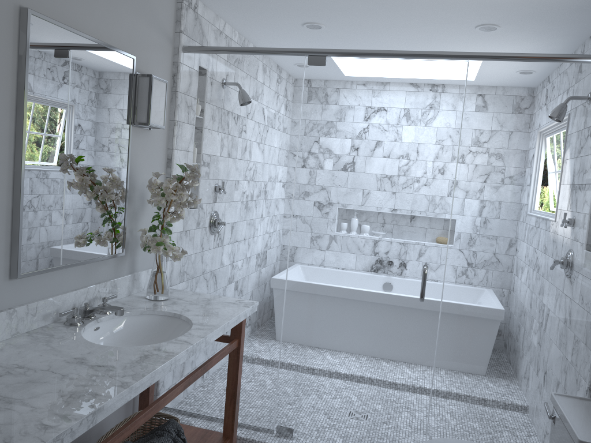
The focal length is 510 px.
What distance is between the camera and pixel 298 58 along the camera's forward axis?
735 cm

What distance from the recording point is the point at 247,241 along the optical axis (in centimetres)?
625

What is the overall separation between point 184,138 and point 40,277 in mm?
4296

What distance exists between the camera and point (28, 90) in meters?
1.85

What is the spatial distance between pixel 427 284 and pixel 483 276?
0.73 metres

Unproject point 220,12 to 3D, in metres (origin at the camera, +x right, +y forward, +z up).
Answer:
(-0.47, 3.21, 1.31)

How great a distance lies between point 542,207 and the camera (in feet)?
44.2

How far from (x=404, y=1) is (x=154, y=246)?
185 centimetres

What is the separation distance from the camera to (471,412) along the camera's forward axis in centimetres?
494

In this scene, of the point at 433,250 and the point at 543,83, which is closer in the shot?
the point at 433,250

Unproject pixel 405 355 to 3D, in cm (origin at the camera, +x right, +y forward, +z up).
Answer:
(119, 552, -144)

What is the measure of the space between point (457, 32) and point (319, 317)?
139 inches

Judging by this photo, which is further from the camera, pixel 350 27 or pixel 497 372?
pixel 497 372

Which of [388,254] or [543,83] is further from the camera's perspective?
[543,83]

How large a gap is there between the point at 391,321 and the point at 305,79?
13.6 feet

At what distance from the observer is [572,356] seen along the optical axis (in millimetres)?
4622

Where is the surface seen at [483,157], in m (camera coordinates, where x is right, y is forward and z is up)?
(2.56, 6.96, 0.87)

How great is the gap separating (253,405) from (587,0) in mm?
4175

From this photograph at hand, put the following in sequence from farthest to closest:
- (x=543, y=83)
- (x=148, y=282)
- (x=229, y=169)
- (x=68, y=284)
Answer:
(x=543, y=83) → (x=229, y=169) → (x=148, y=282) → (x=68, y=284)

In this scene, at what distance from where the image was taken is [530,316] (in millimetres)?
5550

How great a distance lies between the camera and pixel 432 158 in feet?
23.0

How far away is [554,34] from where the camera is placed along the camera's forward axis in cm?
309

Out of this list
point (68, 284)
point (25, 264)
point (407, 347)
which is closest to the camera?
point (25, 264)
